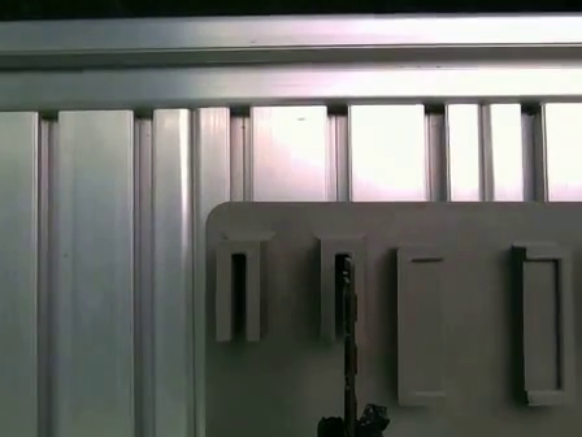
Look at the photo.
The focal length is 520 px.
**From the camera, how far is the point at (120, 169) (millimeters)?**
209 millimeters.

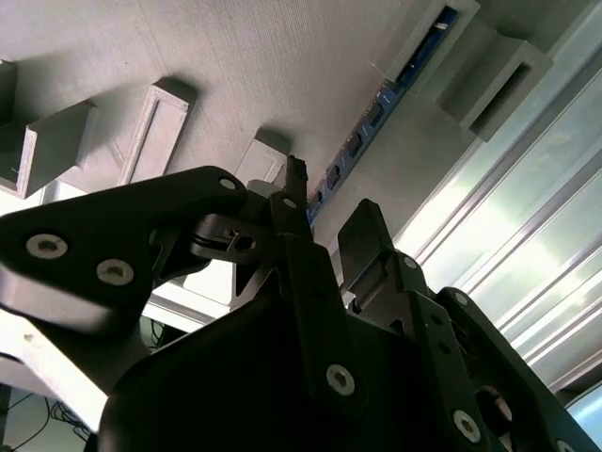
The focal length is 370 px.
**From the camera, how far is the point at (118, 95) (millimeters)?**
166 millimeters.

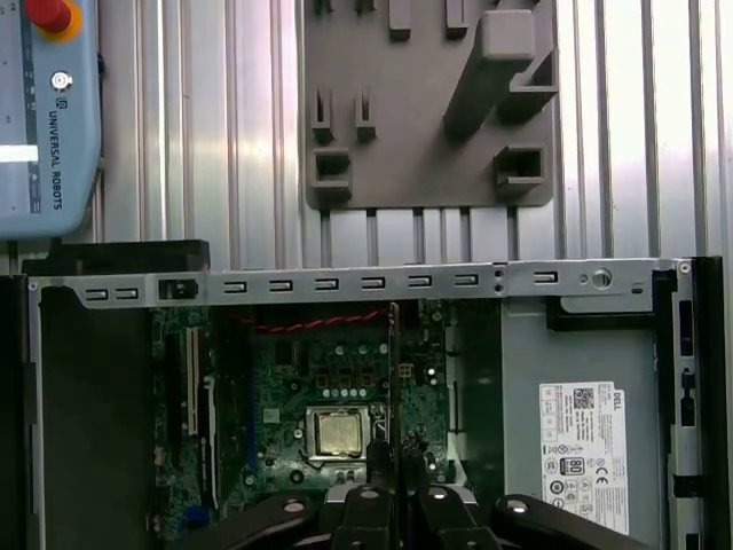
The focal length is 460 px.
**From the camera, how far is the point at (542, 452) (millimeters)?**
228 millimeters.

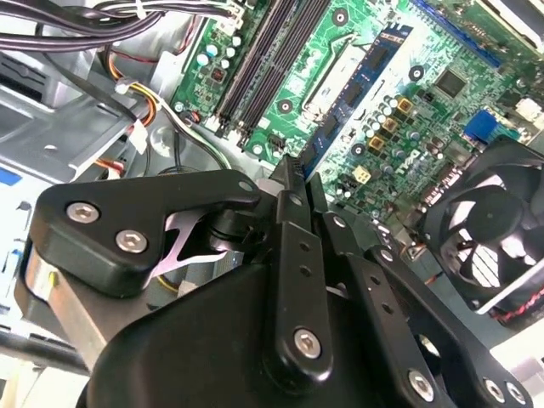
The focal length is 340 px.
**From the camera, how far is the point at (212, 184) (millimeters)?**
110 millimeters.

